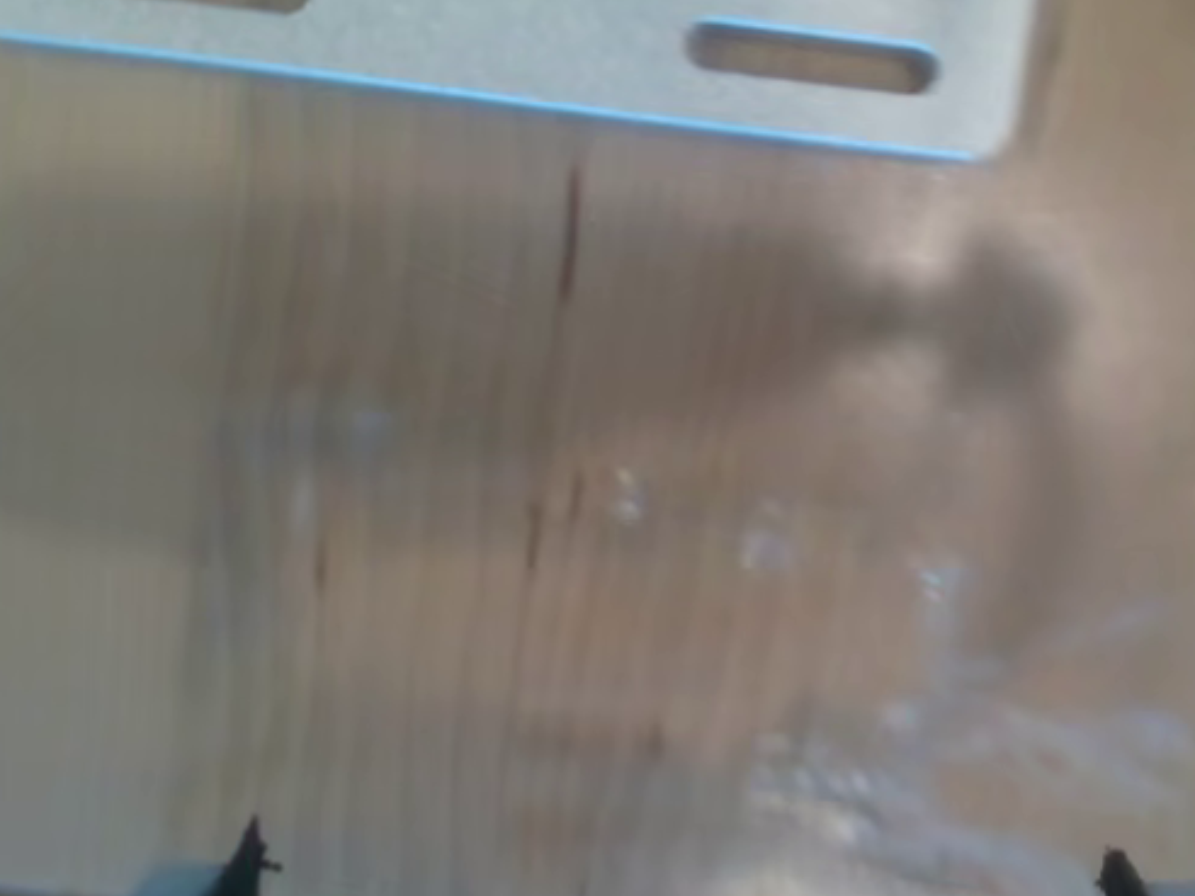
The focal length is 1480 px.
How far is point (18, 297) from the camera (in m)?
0.189
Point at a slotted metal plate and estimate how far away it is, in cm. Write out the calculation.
Pixel: (501, 32)
Endpoints: (103, 54), (1026, 54)
Size in pixels = 1026 - 103 = 923 px
Real size ≈ 11.4 cm
Distance from the camera = focal length · real size / size in pixels = 1480 · 11.4 / 923 = 18.3 cm
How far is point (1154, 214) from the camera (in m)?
0.194
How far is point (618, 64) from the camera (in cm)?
18.3
